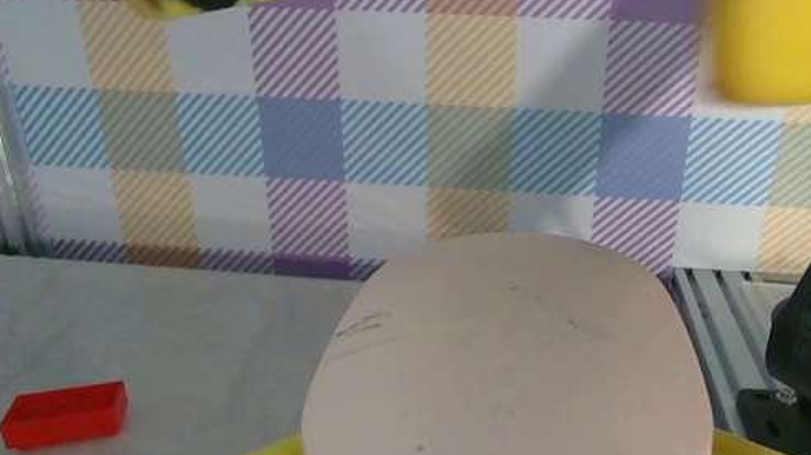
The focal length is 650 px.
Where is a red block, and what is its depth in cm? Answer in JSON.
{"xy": [61, 414], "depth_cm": 41.1}
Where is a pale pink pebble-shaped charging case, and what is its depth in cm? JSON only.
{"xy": [505, 426], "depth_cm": 5.8}
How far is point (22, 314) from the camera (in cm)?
56.3
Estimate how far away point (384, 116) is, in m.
0.659
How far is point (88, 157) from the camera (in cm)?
70.0
